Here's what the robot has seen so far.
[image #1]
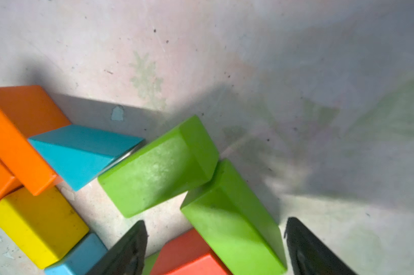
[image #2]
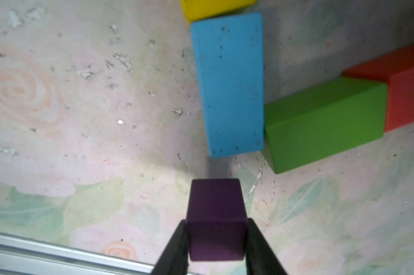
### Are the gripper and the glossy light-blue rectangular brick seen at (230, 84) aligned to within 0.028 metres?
nope

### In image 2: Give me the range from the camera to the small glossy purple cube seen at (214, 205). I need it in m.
0.088

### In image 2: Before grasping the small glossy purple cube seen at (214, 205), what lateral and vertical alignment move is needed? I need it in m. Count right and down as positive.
[0.001, -0.014]

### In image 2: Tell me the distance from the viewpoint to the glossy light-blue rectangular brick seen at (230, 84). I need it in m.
0.074

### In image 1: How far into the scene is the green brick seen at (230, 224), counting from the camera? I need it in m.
0.091

